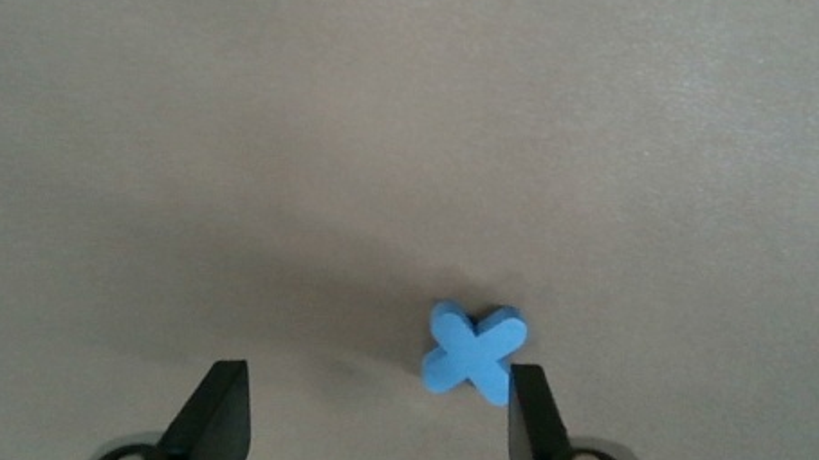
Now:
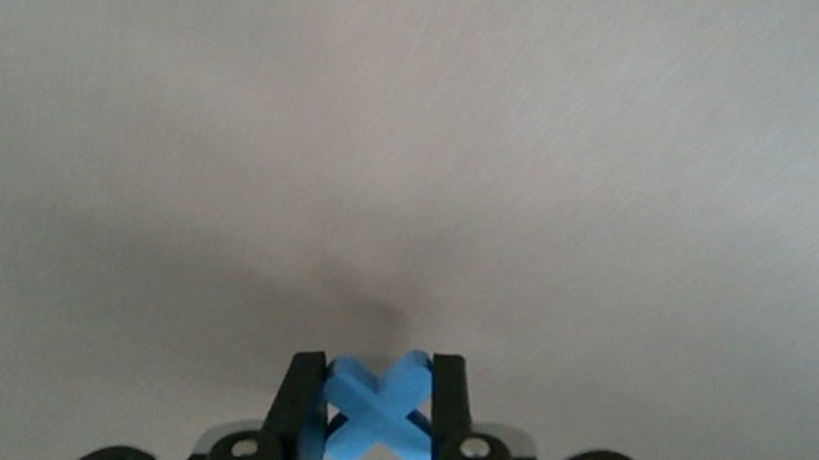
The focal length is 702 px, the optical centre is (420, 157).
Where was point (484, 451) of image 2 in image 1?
on the gripper
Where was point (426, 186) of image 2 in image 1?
[588, 75]
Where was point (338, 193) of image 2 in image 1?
[500, 83]
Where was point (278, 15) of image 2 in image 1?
out of view
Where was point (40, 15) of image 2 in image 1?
out of view
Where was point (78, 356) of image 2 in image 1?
[250, 245]
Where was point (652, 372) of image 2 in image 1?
[815, 269]
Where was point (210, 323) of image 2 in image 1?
[375, 214]
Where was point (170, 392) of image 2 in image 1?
[336, 282]
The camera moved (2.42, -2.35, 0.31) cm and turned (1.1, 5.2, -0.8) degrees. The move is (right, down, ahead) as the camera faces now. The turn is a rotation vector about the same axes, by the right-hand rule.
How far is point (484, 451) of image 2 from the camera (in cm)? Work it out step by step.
In image 1: it moves with the camera, so can't triangulate
Depth by eye ~ 11.7 cm
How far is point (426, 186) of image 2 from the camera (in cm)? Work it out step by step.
In image 1: (588, 75)
Lens distortion: small
Without the rotation = (588, 75) rotated by (-1.1, -5.2, 0.8) degrees = (523, 92)
Parallax in x = 523 - 426 = 97 px
Pixels from centre = 523 - 420 = 103 px
Depth = (focal length * move right - pixels from centre * move ahead) / parallax = (702 * 2.42 - 103 * 0.31) / 97 = (1698.84 - 31.93) / 97 = 1666.91 / 97 = 17.2 cm
